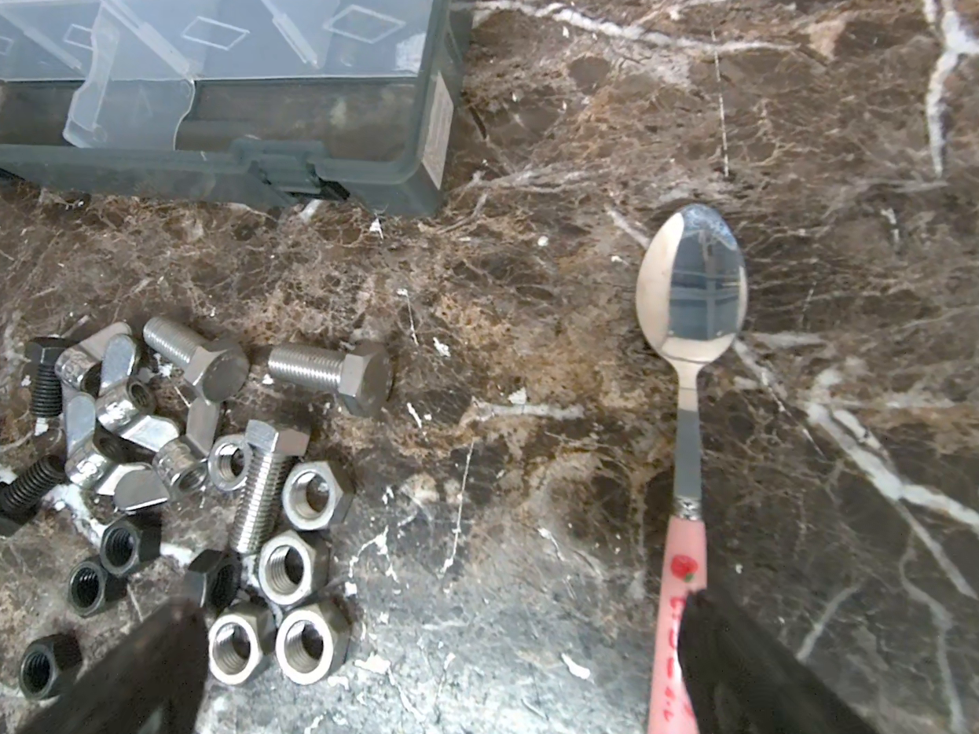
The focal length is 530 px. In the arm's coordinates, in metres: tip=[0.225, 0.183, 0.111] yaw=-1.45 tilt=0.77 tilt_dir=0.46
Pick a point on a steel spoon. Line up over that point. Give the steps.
Steel spoon: pixel (690, 284)
Going straight down, the gripper lands at: (529, 541)
Offset right in the image ~ 0.058 m
Offset up in the image ~ 0.078 m
Image right, in the arm's axes = (cos(yaw), sin(yaw)) = (cos(-1.45), sin(-1.45)) = (0.121, -0.993)
Image up, in the arm's axes = (-sin(yaw), cos(yaw)) = (0.993, 0.121)
Move = offset right * image right + offset up * image up = 0.058 * (0.121, -0.993) + 0.078 * (0.993, 0.121) = (0.084, -0.048) m
Goal = tip + move = (0.225, 0.183) + (0.084, -0.048) = (0.309, 0.135) m
Length of the move = sqrt(0.084**2 + (-0.048)**2) = 0.097 m
Lined up already (within 0.02 m)? 0.097 >= 0.02, so no
